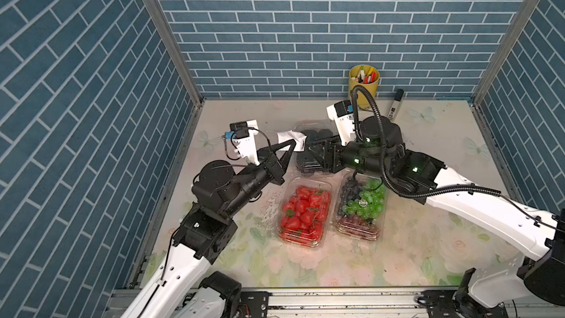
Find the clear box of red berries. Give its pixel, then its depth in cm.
(306, 205), 87.1 cm
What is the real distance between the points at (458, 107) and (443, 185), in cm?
83.8
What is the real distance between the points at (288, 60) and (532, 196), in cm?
96.0
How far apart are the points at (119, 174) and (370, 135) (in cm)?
71.7
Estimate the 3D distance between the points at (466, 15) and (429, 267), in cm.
80.6
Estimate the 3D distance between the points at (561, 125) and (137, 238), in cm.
127.4
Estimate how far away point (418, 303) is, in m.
0.77
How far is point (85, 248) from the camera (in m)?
0.69
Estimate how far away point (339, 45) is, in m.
1.07
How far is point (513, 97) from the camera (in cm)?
104.5
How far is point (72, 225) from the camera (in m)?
0.65
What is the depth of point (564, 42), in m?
0.82
